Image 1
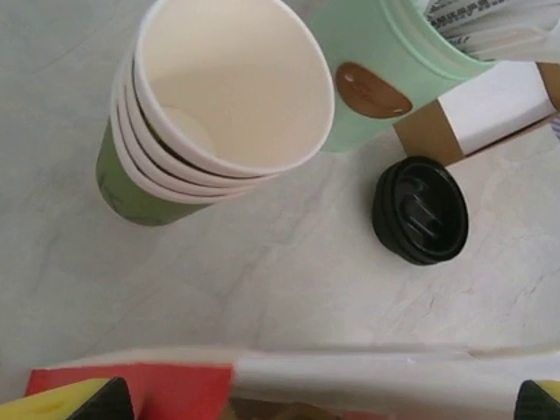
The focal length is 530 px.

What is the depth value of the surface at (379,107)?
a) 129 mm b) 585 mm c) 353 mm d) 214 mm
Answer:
c) 353 mm
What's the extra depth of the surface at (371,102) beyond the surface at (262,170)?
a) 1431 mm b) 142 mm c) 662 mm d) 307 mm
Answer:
b) 142 mm
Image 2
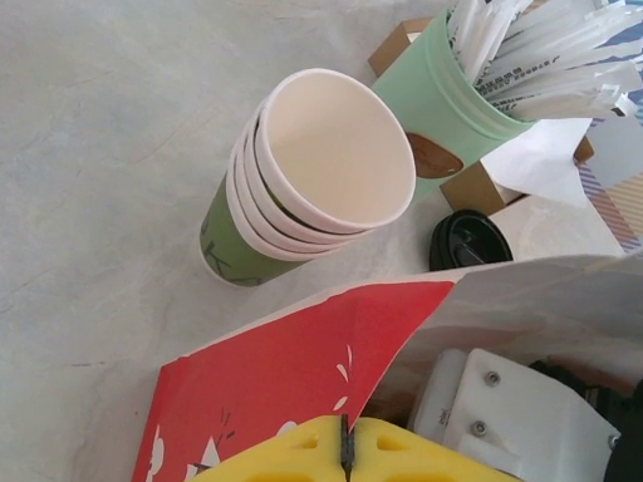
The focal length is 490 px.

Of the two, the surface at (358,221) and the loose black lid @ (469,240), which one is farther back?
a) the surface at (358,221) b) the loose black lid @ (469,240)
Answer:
b) the loose black lid @ (469,240)
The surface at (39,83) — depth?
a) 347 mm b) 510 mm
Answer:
a) 347 mm
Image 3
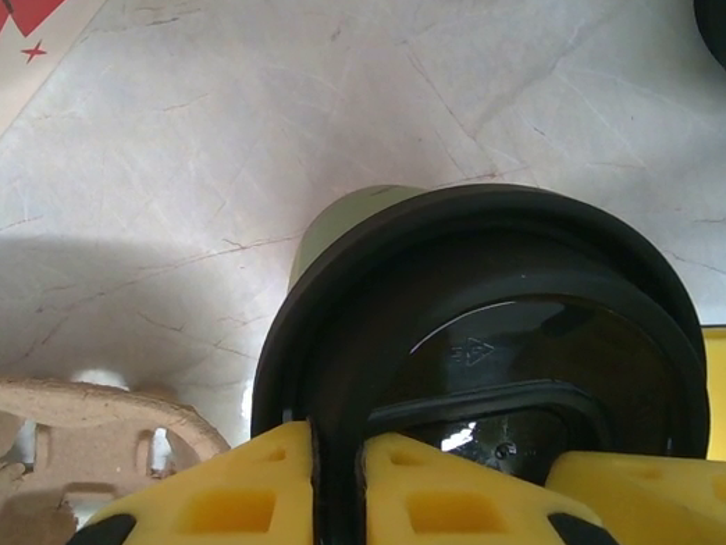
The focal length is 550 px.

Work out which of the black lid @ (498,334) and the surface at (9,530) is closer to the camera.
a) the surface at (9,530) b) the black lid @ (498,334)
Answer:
b) the black lid @ (498,334)
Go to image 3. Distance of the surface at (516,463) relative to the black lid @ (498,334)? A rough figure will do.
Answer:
30 mm
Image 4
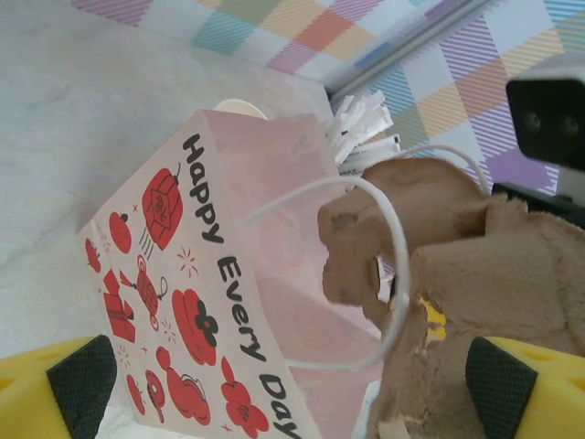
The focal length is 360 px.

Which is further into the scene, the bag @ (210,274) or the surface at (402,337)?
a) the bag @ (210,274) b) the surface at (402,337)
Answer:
a) the bag @ (210,274)
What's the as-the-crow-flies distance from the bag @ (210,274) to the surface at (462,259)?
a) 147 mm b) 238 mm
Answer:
a) 147 mm
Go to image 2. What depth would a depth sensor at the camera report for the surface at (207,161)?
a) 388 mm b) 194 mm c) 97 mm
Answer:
a) 388 mm
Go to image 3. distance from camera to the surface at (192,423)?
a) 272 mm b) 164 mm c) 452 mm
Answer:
b) 164 mm
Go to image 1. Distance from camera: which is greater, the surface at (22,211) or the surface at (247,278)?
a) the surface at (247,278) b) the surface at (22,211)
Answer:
a) the surface at (247,278)
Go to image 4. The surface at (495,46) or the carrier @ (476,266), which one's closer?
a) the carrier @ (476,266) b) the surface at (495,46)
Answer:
a) the carrier @ (476,266)
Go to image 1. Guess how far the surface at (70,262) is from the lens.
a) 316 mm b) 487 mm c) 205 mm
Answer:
a) 316 mm
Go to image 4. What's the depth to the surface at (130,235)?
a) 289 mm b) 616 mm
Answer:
a) 289 mm
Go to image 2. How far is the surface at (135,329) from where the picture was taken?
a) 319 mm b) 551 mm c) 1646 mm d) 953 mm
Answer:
a) 319 mm
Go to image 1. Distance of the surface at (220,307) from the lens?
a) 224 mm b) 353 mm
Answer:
b) 353 mm
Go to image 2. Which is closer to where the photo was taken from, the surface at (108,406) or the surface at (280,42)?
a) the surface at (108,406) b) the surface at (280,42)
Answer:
a) the surface at (108,406)
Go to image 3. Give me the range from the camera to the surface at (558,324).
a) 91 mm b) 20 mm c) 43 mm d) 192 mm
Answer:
a) 91 mm
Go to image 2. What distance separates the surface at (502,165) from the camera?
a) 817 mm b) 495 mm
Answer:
b) 495 mm
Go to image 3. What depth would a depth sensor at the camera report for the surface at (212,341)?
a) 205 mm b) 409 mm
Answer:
a) 205 mm
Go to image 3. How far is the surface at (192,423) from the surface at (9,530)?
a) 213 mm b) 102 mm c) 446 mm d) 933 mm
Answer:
b) 102 mm
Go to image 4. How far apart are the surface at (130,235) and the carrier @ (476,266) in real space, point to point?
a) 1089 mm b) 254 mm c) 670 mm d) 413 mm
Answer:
b) 254 mm
